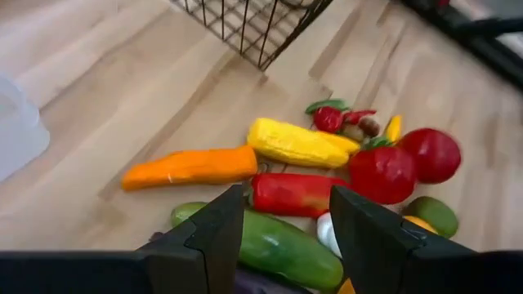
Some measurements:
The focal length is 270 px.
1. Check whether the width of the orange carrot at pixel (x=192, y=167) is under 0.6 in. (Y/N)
N
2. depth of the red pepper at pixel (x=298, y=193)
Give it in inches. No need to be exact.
I'd say 10 in.
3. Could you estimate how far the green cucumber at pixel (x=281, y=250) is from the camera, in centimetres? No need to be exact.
Close to 22 cm.
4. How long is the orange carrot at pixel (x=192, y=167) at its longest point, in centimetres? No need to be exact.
around 12 cm
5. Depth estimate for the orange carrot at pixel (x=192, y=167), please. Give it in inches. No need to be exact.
Maybe 9 in.
